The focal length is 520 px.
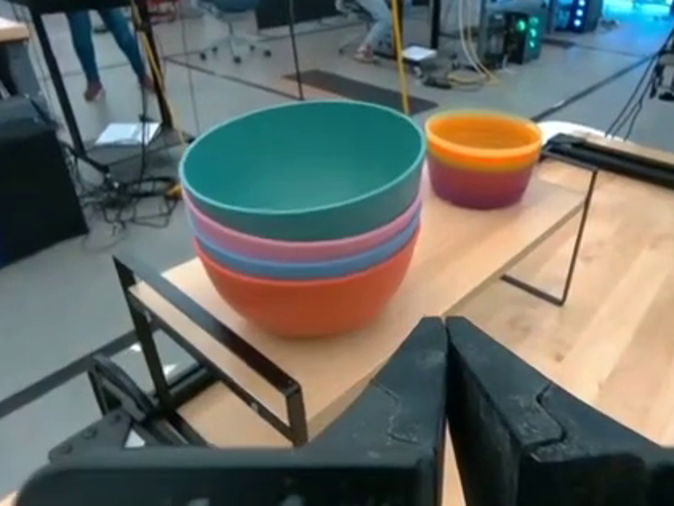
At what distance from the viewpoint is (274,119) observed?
1.236 feet

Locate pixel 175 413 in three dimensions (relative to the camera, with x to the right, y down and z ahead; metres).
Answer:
(-0.145, 0.147, 0.495)

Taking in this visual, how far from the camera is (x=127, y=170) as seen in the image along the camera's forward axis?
276.5 centimetres

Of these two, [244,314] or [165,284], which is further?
[165,284]

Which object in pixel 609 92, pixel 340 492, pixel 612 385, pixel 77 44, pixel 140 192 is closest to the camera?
pixel 340 492

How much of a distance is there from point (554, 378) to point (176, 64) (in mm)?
4664

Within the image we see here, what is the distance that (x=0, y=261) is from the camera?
2.20 meters

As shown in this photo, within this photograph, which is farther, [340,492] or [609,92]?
[609,92]

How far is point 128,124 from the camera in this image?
3066 mm

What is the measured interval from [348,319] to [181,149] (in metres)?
2.84

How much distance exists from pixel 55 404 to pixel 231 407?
1359mm

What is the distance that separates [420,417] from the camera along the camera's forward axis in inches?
2.44

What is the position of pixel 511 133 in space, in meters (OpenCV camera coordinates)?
(0.186, -0.127, 0.531)

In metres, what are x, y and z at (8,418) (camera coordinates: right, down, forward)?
(-0.912, 0.465, 1.578)

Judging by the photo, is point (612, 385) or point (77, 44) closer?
point (612, 385)

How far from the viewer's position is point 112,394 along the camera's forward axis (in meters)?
0.52

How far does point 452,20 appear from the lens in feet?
15.57

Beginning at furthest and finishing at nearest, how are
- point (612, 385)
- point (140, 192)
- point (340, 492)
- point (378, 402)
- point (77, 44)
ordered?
point (77, 44) → point (140, 192) → point (612, 385) → point (378, 402) → point (340, 492)

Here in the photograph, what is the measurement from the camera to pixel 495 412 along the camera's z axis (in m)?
0.07

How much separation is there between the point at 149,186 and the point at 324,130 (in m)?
2.54

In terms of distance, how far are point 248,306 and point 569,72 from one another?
501.3 cm

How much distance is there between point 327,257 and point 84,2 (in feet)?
8.40

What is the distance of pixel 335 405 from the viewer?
31.4 centimetres
